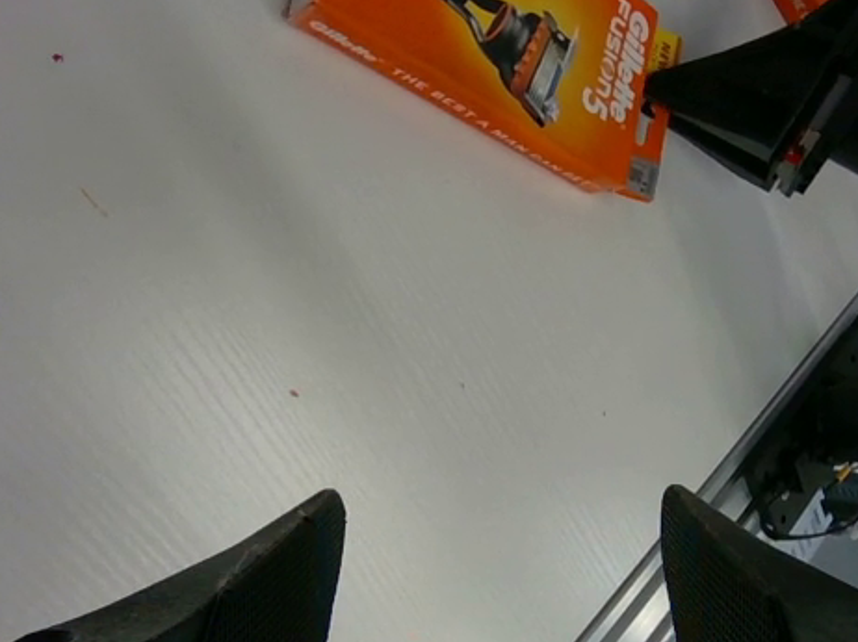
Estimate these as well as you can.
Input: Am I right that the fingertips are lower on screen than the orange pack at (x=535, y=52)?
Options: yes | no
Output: yes
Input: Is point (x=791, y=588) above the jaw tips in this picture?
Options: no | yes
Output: no
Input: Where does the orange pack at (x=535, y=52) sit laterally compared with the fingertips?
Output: Right: 1.7 centimetres
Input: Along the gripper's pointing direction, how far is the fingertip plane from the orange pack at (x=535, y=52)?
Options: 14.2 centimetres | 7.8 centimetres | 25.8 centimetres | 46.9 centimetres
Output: 25.8 centimetres
